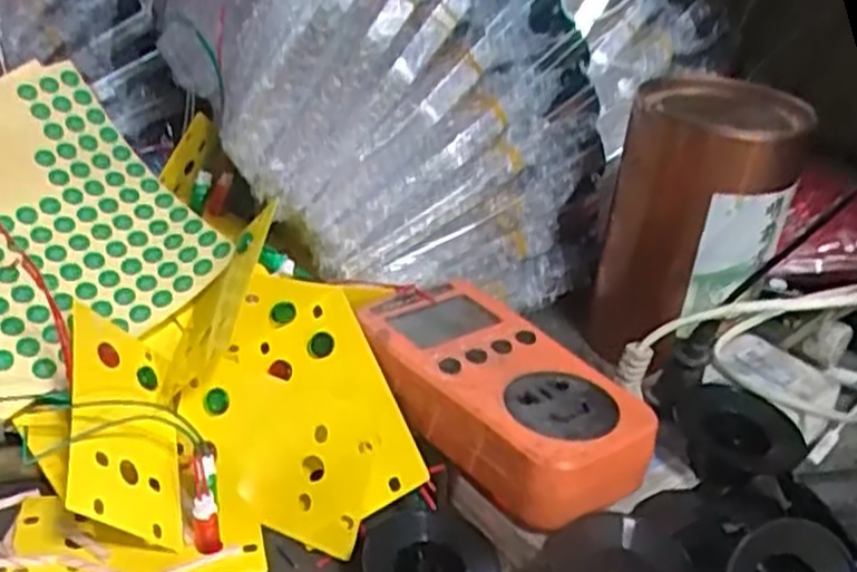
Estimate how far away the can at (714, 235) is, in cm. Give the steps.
Edges: (687, 74), (613, 362)
Physical size ≈ 15.7 cm
Size in pixels = √((687 − 613)² + (362 − 74)²) = 297 px
Focal length ≈ 860 px
Distance from the camera = focal length × physical size / size in pixels = 860 × 15.7 / 297 = 45.5 cm
